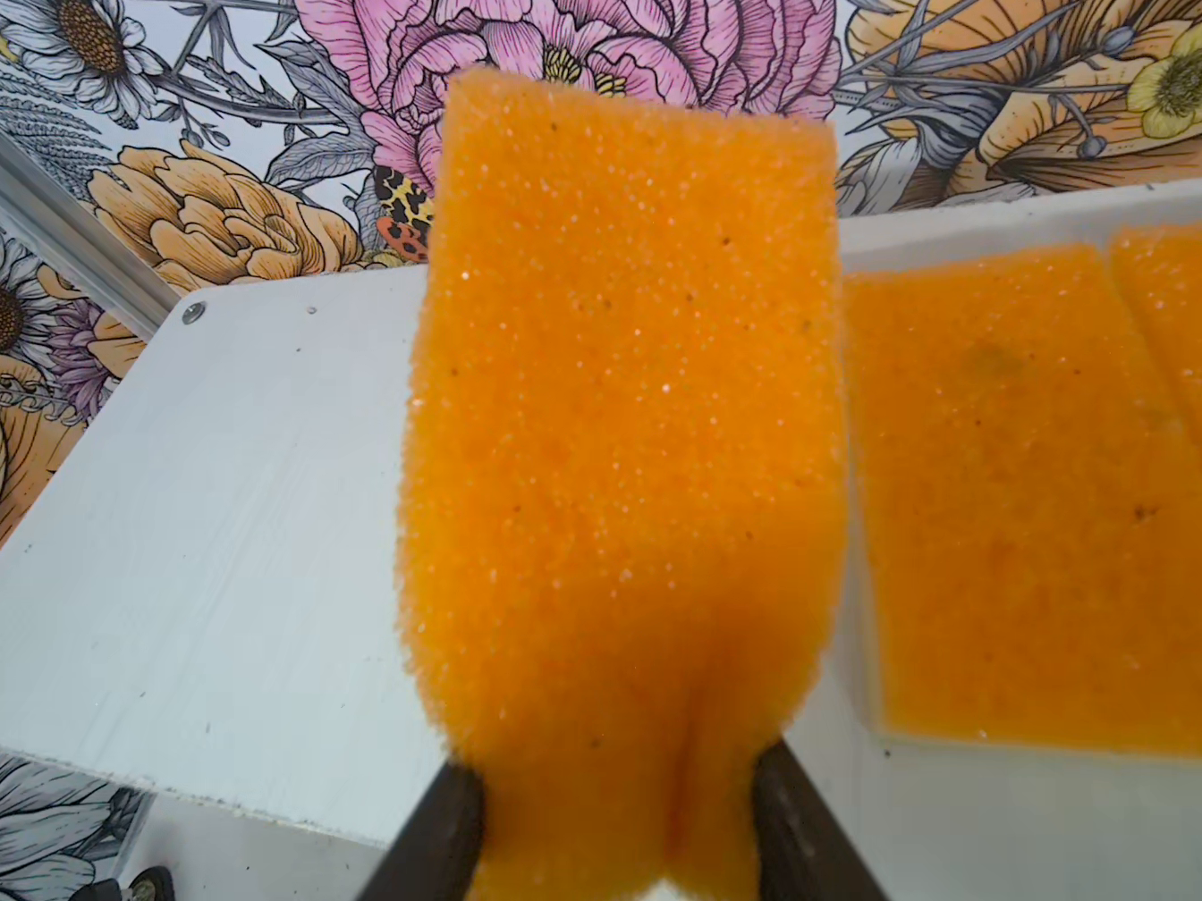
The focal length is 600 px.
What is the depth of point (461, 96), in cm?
9.9
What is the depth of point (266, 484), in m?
0.23
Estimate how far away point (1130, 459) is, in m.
0.13
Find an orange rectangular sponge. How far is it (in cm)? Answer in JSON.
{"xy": [1073, 621], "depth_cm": 11.5}
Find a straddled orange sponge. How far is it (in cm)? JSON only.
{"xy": [620, 561], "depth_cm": 8.1}
